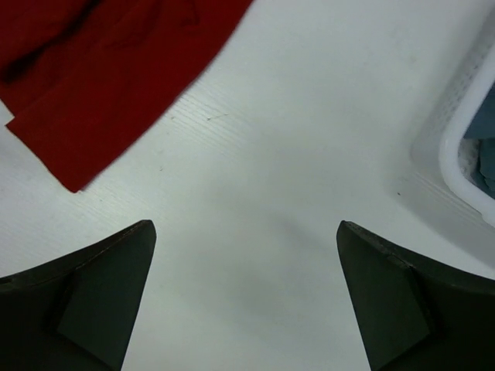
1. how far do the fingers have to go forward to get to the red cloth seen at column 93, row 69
18.0 centimetres more.
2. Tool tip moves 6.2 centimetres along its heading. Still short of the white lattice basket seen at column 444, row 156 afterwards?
yes
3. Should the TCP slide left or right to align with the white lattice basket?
I'm going with right.
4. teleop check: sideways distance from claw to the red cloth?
Just about 14.1 centimetres to the left.
